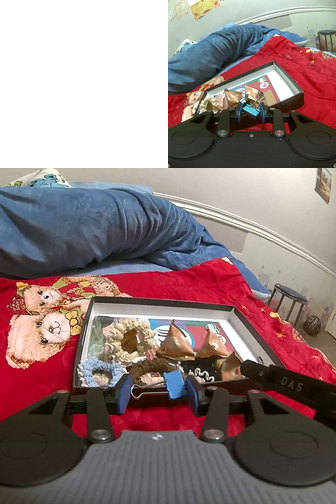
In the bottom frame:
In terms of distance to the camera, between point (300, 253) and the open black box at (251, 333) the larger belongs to point (300, 253).
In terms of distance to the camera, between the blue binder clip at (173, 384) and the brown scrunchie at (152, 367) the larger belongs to the brown scrunchie.
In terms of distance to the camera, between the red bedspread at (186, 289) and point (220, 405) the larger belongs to the red bedspread at (186, 289).
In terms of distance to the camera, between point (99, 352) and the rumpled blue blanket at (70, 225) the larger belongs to the rumpled blue blanket at (70, 225).
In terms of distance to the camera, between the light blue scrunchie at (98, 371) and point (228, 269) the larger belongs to point (228, 269).
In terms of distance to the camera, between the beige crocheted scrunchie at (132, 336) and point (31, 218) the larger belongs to point (31, 218).
